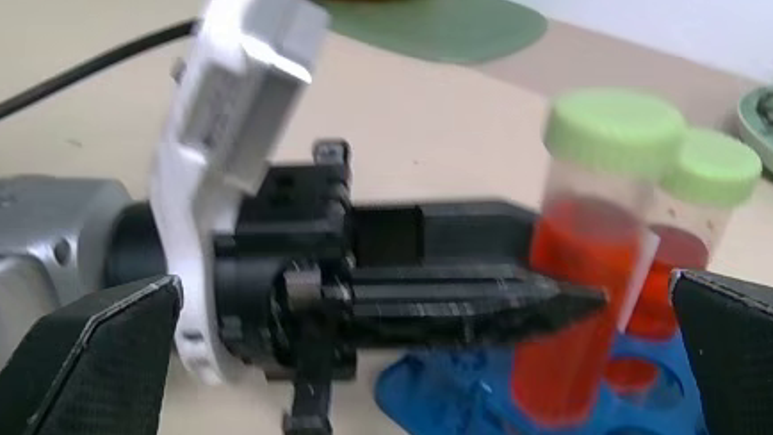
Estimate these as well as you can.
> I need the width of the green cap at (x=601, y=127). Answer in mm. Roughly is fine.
30
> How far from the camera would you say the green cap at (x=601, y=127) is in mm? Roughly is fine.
167
